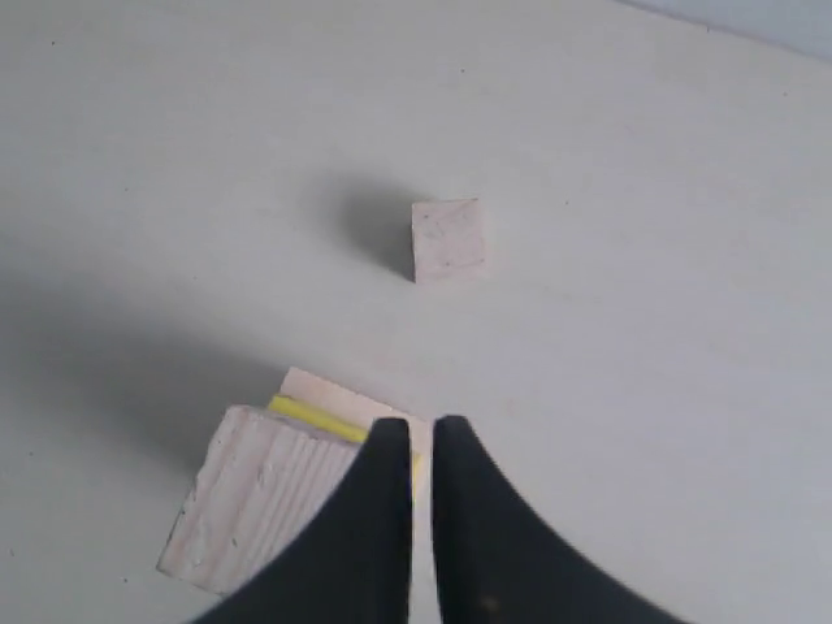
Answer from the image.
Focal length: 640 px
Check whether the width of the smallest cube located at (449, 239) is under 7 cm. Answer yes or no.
Yes

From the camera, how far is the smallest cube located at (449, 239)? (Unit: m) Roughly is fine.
It's 0.36 m away.

